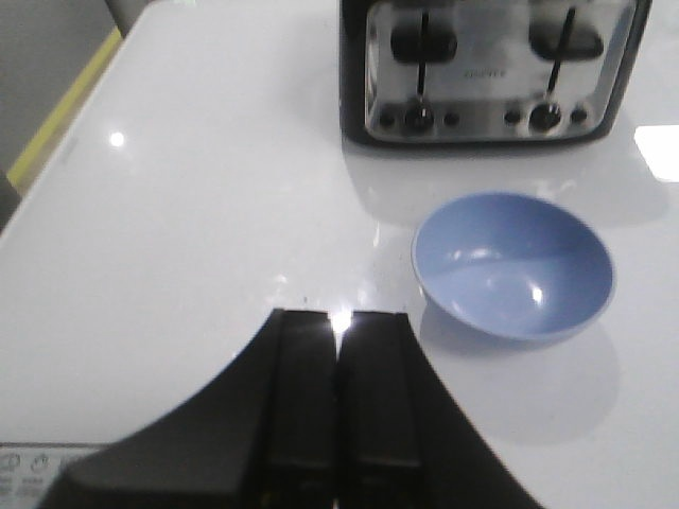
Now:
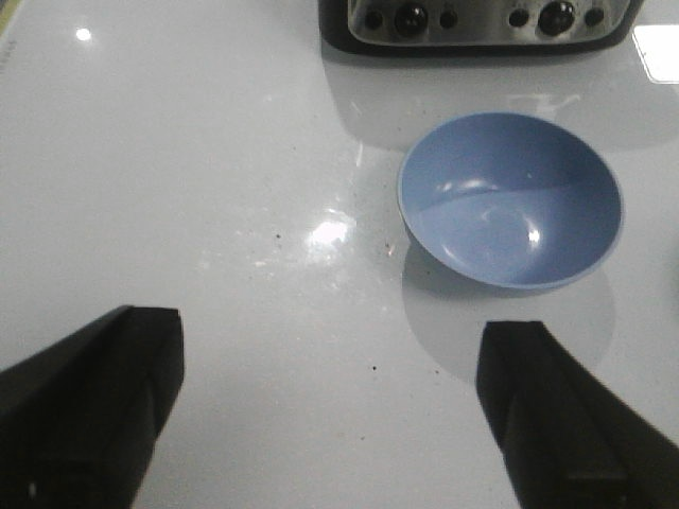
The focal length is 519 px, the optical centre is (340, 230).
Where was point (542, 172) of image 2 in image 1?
[541, 243]
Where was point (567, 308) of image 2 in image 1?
[573, 365]
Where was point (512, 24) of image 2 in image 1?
[508, 123]
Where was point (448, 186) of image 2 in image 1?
[457, 254]
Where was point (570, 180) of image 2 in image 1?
[566, 249]
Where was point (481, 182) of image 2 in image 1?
[487, 252]
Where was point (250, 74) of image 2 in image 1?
[281, 165]
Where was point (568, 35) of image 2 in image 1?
[557, 132]
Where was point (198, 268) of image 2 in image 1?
[232, 329]
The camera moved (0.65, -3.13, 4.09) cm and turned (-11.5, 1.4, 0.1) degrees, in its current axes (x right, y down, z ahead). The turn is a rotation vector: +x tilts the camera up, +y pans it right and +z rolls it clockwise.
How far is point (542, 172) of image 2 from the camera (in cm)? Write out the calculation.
Same point in image 1: (541, 243)
Lens distortion: small
Without the rotation = (541, 243) rotated by (11.5, -1.4, -0.1) degrees = (529, 138)
Shift in y = 138 - 172 = -34 px
Pixels from centre = 138 - 230 = -92 px
Depth = (focal length * move down - pixels from centre * move ahead) / shift = (519 * (-3.13) - (-92) * 4.09) / (-34) = (-1624.47 - (-376.28)) / (-34) = -1248.19 / (-34) = 36.7 cm
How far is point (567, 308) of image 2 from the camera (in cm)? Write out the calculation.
Same point in image 1: (573, 365)
Lens distortion: small
Without the rotation = (573, 365) rotated by (11.5, -1.4, -0.1) degrees = (551, 257)
Shift in y = 257 - 308 = -51 px
Pixels from centre = 257 - 230 = 27 px
Depth = (focal length * move down - pixels from centre * move ahead) / shift = (519 * (-3.13) - 27 * 4.09) / (-51) = (-1624.47 - 110.43) / (-51) = -1734.9 / (-51) = 34.0 cm
